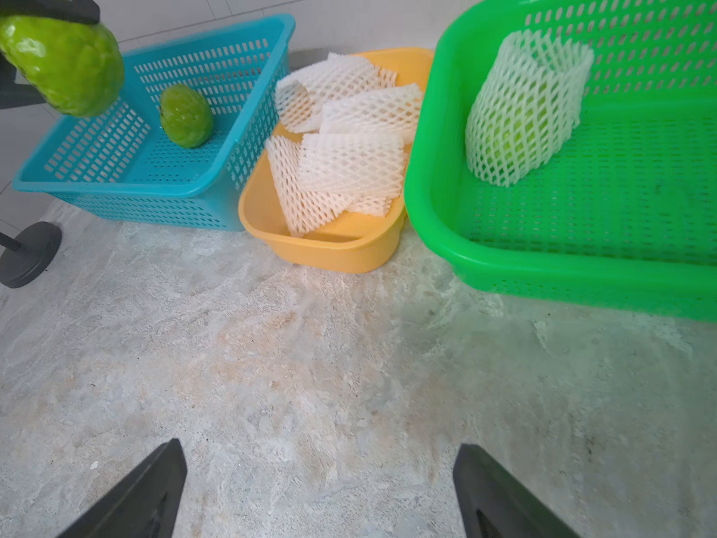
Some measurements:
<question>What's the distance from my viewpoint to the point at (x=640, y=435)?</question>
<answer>The distance from the camera to the point at (x=640, y=435) is 21.6 centimeters.</answer>
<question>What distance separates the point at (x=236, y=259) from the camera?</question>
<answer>The point at (x=236, y=259) appears at a camera distance of 34.9 centimeters.</answer>
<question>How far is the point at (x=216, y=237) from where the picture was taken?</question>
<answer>The camera sees the point at (x=216, y=237) at a depth of 37.2 centimeters.</answer>
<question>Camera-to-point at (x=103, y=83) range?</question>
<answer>The camera's distance to the point at (x=103, y=83) comes out to 24.2 centimeters.</answer>
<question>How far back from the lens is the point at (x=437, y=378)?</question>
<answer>The picture puts the point at (x=437, y=378) at a depth of 25.0 centimeters.</answer>
